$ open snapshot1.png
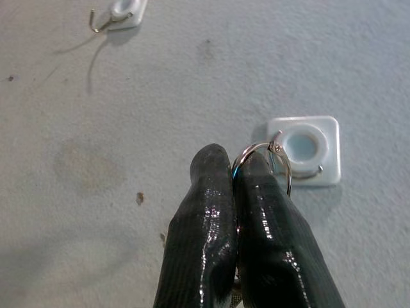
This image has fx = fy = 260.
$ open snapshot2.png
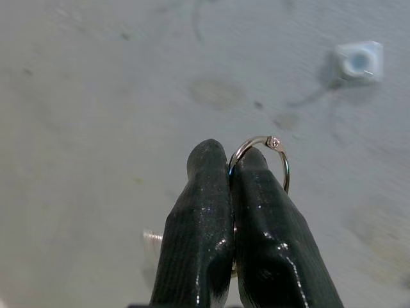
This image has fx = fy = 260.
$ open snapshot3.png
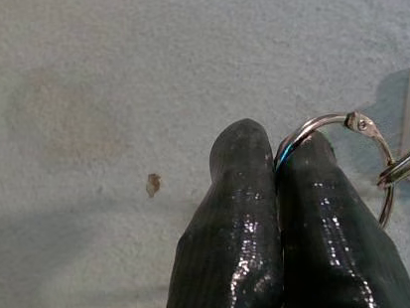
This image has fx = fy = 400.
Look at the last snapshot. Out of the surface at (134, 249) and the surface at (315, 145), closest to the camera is the surface at (315, 145).
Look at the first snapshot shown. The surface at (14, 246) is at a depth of 232 millimeters.
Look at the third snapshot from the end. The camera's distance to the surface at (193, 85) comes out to 209 millimeters.
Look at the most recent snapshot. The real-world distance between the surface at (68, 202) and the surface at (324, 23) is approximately 135 millimeters.
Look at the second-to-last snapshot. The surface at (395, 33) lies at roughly 268 millimeters from the camera.
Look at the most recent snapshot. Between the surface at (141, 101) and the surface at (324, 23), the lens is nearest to the surface at (324, 23).
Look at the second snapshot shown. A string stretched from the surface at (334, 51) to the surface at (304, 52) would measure 32 millimeters.
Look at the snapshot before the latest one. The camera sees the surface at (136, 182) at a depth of 426 millimeters.
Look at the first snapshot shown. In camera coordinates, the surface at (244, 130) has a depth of 180 millimeters.
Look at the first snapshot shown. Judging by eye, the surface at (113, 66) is 251 millimeters from the camera.
